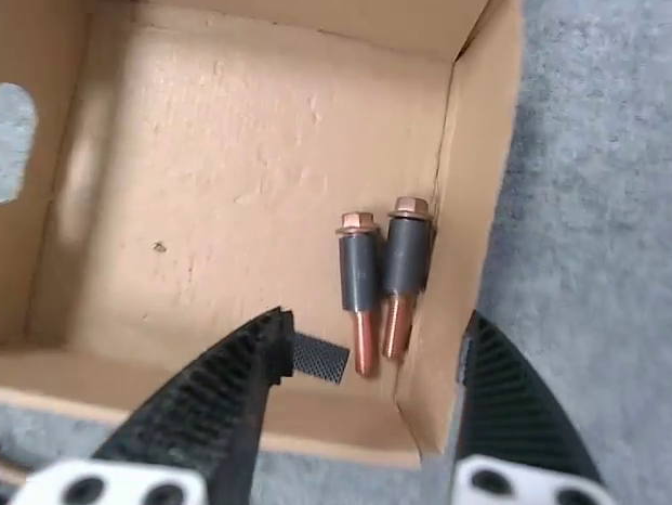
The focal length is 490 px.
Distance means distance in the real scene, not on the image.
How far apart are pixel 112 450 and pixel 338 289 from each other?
149mm

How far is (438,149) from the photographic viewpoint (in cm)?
22.6

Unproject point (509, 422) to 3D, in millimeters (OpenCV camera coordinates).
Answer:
(32, 31, 92)

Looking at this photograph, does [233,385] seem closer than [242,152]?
Yes

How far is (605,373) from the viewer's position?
0.757ft

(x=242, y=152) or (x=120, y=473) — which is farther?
(x=242, y=152)

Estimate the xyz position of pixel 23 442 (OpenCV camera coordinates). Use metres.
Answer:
(-0.147, 0.089, 0.230)

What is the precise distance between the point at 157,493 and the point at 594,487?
67 millimetres

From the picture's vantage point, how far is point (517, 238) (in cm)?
23.0

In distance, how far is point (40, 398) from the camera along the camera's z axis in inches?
6.54

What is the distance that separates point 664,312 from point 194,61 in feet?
0.812

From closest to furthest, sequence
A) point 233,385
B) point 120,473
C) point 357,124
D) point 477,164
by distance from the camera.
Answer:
point 120,473 → point 233,385 → point 477,164 → point 357,124

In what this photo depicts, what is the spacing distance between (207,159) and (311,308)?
3.30 inches

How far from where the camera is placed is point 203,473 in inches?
3.15

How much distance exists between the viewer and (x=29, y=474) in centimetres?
22.5

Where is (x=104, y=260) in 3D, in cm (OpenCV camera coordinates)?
(-10.8, 0.4, 22.8)

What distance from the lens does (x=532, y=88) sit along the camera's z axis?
230mm

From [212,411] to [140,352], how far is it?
15.1cm

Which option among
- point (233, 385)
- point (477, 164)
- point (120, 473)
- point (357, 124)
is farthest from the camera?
point (357, 124)

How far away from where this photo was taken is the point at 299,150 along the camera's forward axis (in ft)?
0.742

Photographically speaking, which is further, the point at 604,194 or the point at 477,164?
the point at 604,194

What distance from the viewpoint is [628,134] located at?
0.230m

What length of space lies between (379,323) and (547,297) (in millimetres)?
79
